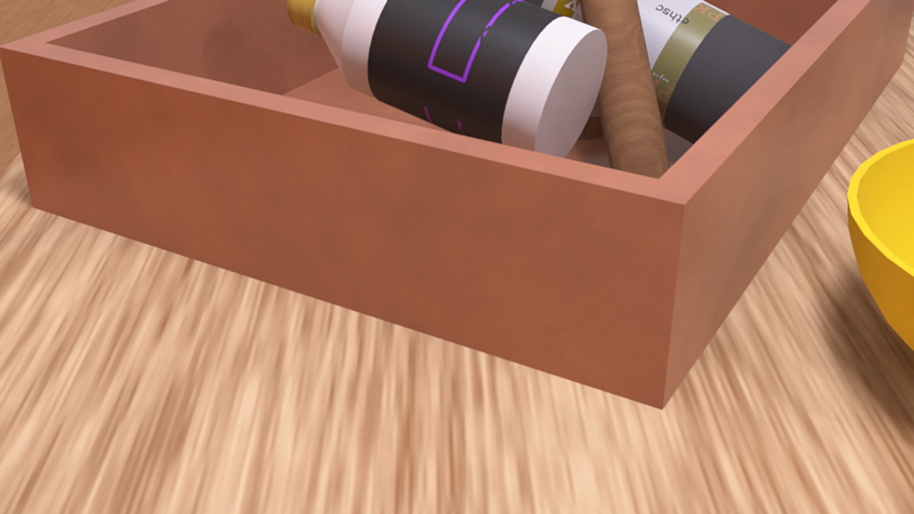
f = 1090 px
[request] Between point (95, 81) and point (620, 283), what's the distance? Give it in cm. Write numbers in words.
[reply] Twenty-three centimetres
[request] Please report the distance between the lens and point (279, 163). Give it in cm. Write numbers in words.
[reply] Forty centimetres
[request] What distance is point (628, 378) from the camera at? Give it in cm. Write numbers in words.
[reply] Thirty-six centimetres
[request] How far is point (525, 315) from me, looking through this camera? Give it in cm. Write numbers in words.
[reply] Thirty-seven centimetres
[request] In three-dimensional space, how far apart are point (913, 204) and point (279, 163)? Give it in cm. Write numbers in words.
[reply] Twenty-four centimetres
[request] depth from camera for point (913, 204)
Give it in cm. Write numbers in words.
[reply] Forty-one centimetres
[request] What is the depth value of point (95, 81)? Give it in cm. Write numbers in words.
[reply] Forty-three centimetres
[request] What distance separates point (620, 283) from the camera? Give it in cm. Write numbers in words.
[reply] Thirty-four centimetres
